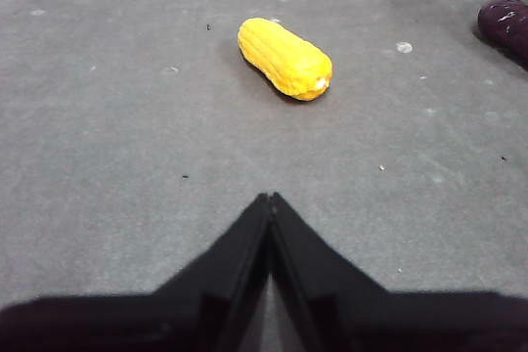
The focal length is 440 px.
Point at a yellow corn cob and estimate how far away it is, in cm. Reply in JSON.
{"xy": [296, 67], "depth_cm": 34.9}
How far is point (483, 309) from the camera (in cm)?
5.4
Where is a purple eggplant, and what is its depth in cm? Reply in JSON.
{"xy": [513, 26], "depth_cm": 41.1}
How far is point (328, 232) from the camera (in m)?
0.26
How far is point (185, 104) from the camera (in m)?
0.37
